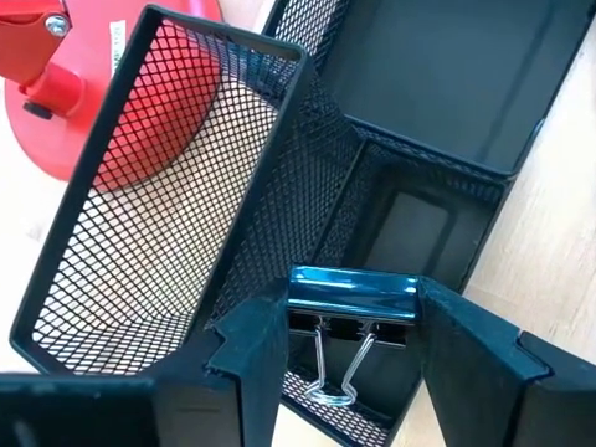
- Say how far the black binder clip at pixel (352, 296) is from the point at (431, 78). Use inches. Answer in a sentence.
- The 3D distance between the black binder clip at pixel (352, 296) and the point at (431, 78) comes to 5 in.
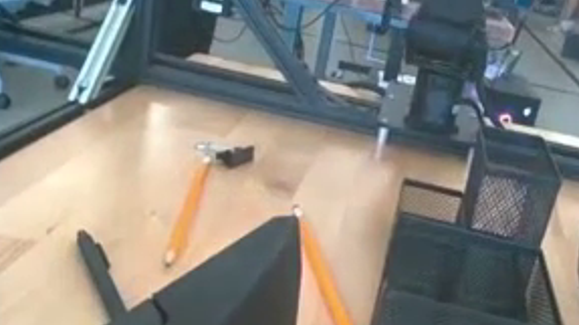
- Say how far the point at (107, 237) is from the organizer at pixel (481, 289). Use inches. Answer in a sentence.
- The 3D distance between the point at (107, 237) and the organizer at pixel (481, 289) comes to 11 in.
